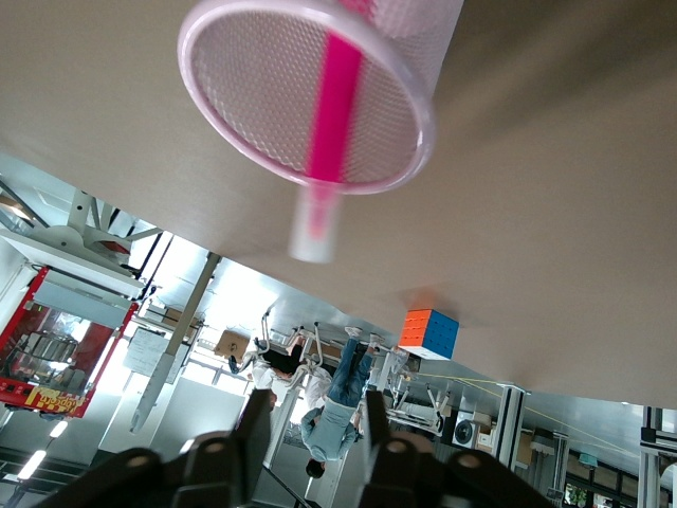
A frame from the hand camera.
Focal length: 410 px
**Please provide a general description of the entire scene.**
The image appears upside down and shows a light-coloured tabletop with a pale pink mesh holder, a bright pink marker-like object and a colourful puzzle cube. Black gripper parts are visible at the edge of the frame. Beyond the table is a large indoor workspace with people, metal frames, cardboard boxes and ceiling lights.

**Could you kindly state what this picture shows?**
It shows an inverted view of a tabletop with a pink mesh container and a puzzle cube, with black gripper parts in the foreground and a busy indoor workspace behind.

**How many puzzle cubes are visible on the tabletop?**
There is one puzzle cube on the tabletop.

**distance the surface at (x=40, y=148) and the pink marker at (x=325, y=137)
A rough figure will do.**
Approx. 20 inches

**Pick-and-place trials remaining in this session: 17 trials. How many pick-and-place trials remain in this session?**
17 trials

